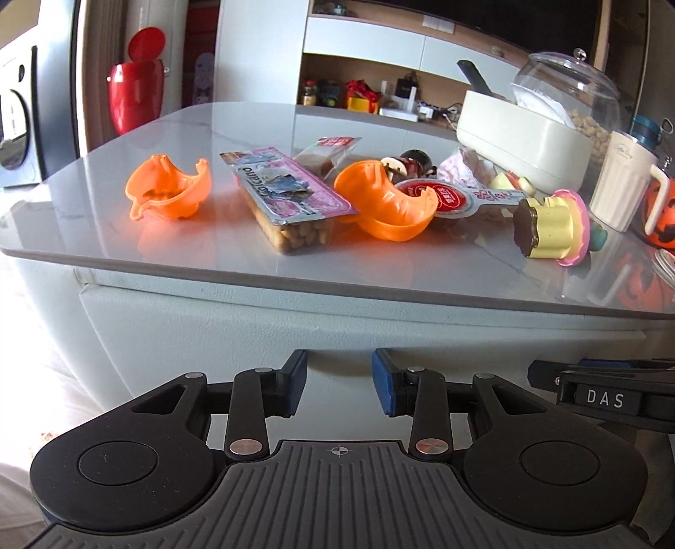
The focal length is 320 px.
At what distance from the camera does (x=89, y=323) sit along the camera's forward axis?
14.1 cm

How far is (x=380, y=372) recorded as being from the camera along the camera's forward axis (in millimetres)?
118

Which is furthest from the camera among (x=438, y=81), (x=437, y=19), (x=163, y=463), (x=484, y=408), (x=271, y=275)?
(x=438, y=81)

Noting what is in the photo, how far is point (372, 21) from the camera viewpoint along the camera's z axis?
3.290ft

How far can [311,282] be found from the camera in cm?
13.9

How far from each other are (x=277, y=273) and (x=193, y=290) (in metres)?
0.041

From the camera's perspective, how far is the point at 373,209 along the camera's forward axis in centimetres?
17.2

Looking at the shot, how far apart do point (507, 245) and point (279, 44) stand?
1.358 metres

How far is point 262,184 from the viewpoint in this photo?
160 millimetres

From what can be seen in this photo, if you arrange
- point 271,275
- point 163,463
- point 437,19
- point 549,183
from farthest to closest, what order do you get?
point 437,19, point 549,183, point 271,275, point 163,463

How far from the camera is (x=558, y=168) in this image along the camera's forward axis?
31.9 cm

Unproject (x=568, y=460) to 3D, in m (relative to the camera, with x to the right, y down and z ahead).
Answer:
(0.048, 0.039, 0.045)

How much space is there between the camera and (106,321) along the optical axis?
0.459 ft

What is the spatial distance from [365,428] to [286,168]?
16.3 cm

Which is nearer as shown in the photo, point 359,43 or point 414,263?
point 414,263

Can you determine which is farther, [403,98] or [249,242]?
[403,98]

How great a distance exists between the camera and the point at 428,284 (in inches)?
5.88

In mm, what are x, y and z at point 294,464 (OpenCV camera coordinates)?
(-10, 38, 54)

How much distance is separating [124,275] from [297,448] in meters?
0.127

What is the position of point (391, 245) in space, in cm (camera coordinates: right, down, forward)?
(2.7, -1.8, 17.2)

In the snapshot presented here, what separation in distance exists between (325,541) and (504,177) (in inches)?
10.42

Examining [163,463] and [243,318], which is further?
[243,318]

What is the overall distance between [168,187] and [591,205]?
51.2 cm
